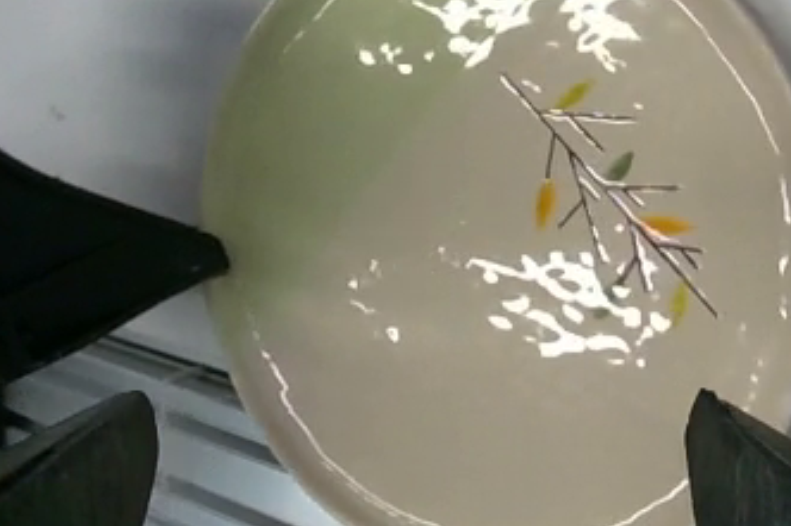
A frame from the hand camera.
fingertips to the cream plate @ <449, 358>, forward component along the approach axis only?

The remaining forward travel before the fingers are even with the cream plate @ <449, 358> is 10.5 cm.

